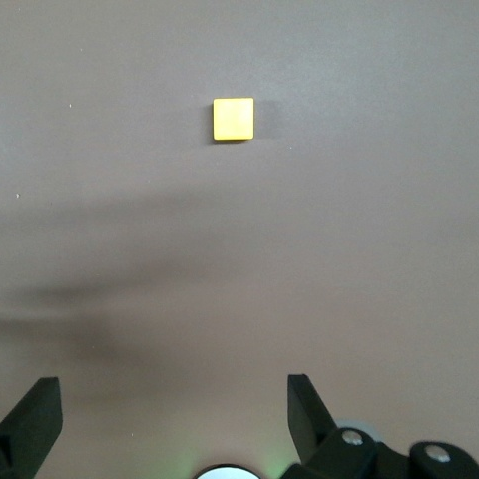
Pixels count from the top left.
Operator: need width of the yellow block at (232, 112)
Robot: It's about 5.0 centimetres across.
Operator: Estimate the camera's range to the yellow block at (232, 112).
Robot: 49.4 centimetres, roughly.
